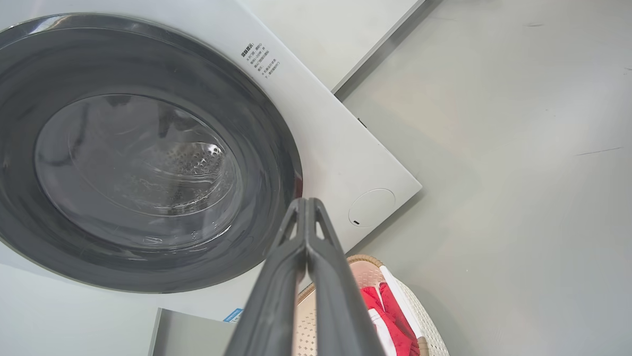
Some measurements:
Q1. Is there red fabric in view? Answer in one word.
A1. Yes

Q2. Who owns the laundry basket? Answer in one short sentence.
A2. I can't tell who owns it from the photo.

Q3. Which is at less depth: the basket at (428, 343) or the spot at pixel (208, 208)?
A3. basket at (428, 343)

Q4. In this picture, how far from the camera is the spot at pixel (24, 218) in m?
A4. 0.388

Q5. Let me know whether the spot at pixel (379, 55) is farther from the camera than 2.3 m.
A5. no

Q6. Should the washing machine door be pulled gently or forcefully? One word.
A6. Gently

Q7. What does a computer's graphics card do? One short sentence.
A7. It processes and renders images for display on a screen.

